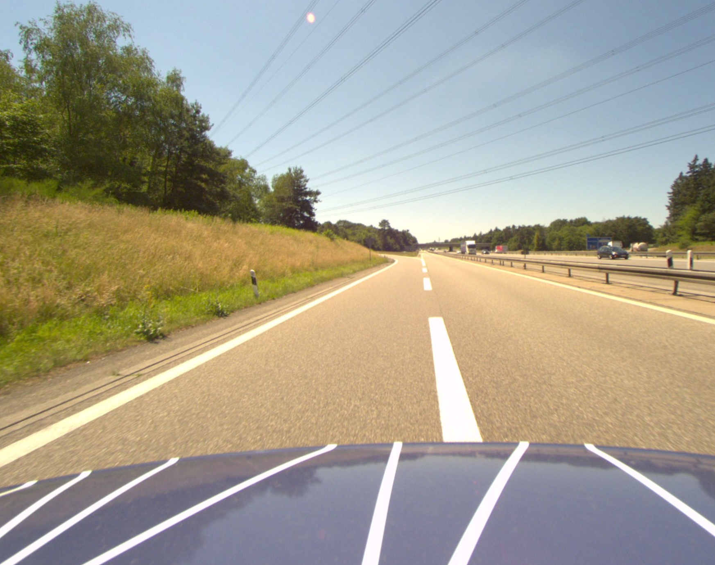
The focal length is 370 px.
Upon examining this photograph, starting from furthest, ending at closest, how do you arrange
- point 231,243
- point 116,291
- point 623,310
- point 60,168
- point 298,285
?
point 60,168
point 231,243
point 298,285
point 116,291
point 623,310

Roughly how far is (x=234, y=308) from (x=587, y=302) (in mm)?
10128

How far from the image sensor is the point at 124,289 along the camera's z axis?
9644 millimetres

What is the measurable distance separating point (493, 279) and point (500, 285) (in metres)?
3.04

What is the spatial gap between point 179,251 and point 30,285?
619 cm

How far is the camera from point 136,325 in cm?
726

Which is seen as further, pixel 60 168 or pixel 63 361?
pixel 60 168

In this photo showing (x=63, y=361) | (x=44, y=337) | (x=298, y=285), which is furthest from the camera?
(x=298, y=285)

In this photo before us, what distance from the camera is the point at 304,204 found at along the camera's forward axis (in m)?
53.2

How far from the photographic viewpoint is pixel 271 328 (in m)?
9.10

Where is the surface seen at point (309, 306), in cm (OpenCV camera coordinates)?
(-143, 71, 1205)

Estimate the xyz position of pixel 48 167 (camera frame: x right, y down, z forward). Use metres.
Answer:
(-17.64, -6.76, 23.34)

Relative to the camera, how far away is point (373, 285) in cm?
1790

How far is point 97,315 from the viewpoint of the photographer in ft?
27.3

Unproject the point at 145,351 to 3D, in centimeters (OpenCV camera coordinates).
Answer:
(-356, 116, 692)

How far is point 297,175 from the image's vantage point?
53.0 metres

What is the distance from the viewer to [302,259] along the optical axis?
2476 cm

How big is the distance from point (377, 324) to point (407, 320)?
768 mm

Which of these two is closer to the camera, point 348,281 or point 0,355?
point 0,355

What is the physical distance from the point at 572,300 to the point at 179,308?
36.3ft

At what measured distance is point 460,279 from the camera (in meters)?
19.2

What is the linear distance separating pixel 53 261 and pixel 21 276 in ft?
6.01

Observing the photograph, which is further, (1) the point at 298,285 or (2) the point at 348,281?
(2) the point at 348,281
